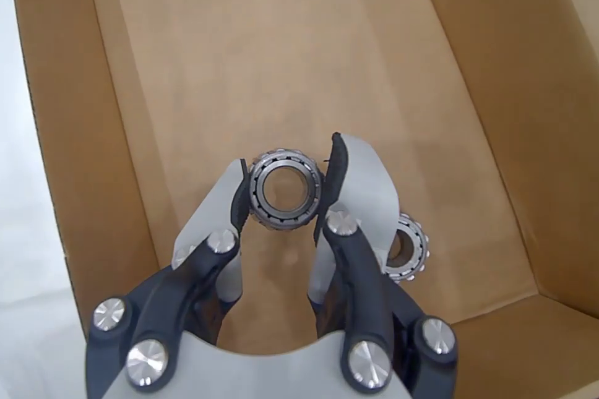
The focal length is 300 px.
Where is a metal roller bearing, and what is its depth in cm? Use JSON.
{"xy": [271, 216], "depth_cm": 12.5}
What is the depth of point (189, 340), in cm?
6.3
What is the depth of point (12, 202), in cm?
19.6
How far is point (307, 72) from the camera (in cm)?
17.2
